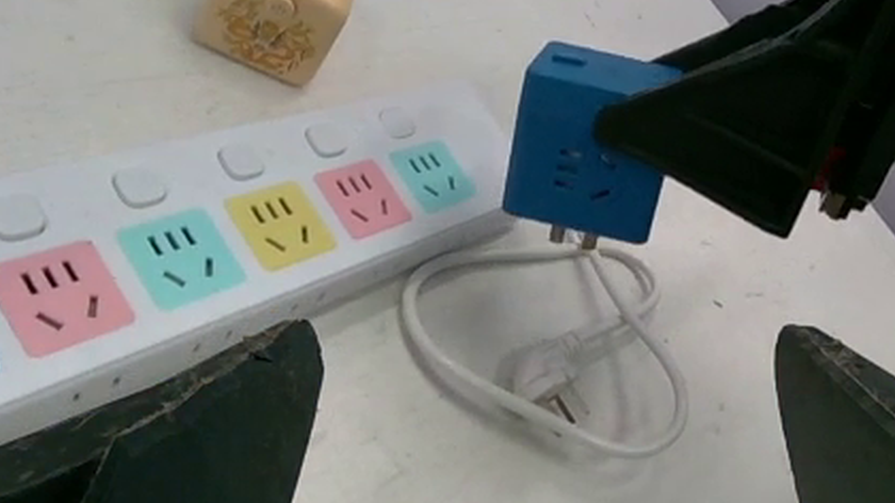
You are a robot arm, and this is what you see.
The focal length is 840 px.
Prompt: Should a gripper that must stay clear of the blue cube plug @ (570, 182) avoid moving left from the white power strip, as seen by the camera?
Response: no

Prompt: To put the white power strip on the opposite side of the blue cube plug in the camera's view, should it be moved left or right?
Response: right

